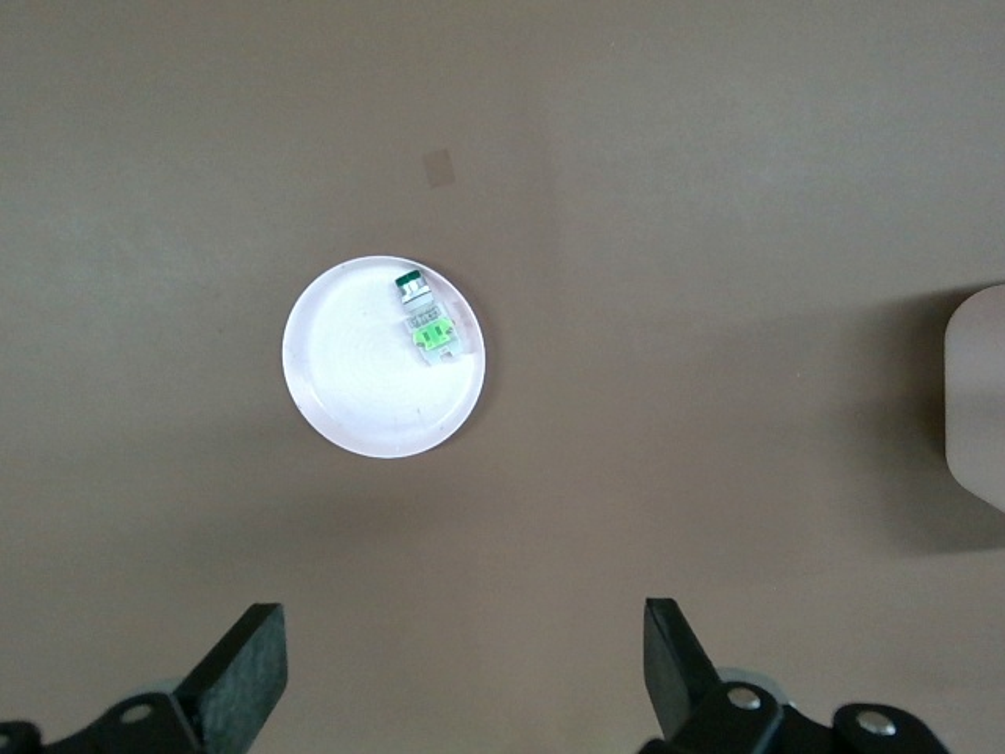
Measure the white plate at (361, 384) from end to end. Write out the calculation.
Actual span ≈ 18.5 cm
Opposite edges: (311, 285), (456, 429)
Span in pixels = sqrt((456 - 311)^2 + (429 - 285)^2) = 204 px
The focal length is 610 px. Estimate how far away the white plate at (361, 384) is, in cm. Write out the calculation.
Depth = focal length * actual span / span in pixels = 610 * 18.5 / 204 = 55.3 cm
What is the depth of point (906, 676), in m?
0.615
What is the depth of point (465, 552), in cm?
60.2
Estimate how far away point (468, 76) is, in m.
0.528
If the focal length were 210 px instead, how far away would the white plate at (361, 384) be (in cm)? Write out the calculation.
Depth = focal length * actual span / span in pixels = 210 * 18.5 / 204 = 19.0 cm
